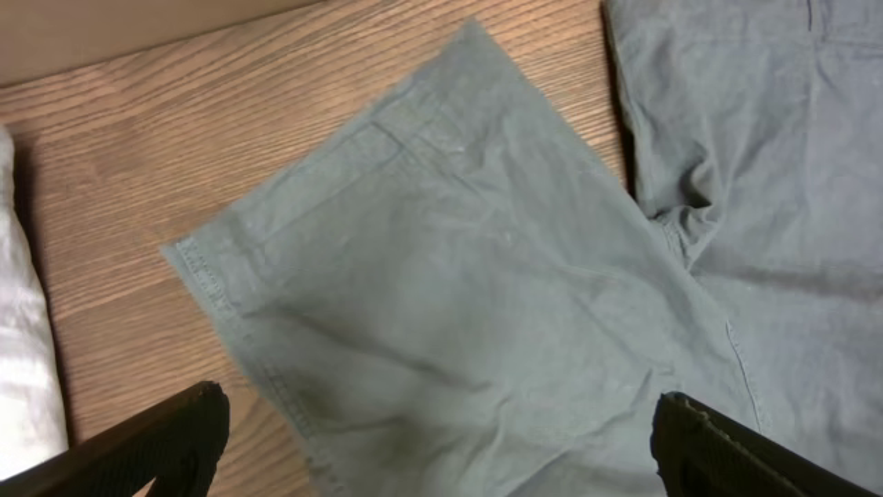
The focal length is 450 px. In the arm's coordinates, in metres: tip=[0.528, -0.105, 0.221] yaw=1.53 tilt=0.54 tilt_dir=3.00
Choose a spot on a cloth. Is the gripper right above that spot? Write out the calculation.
Cloth: pixel (458, 308)
Going straight down, the gripper lands at: (422, 323)
Gap right in the image ≈ 0.026 m
Gap up in the image ≈ 0.011 m
Image right, in the arm's axes = (cos(yaw), sin(yaw)) = (cos(1.53), sin(1.53)) = (0.041, 0.999)
Image up, in the arm's axes = (-sin(yaw), cos(yaw)) = (-0.999, 0.041)
Move = gap right × image right + gap up × image up = 0.026 × (0.041, 0.999) + 0.011 × (-0.999, 0.041) = (-0.010, 0.026) m
Goal = tip + move = (0.528, -0.105) + (-0.010, 0.026) = (0.518, -0.079) m
Distance to move = √((-0.010)² + 0.026²) = 0.028 m
Lined up (within 0.02 m)? 0.028 ≥ 0.02, so no
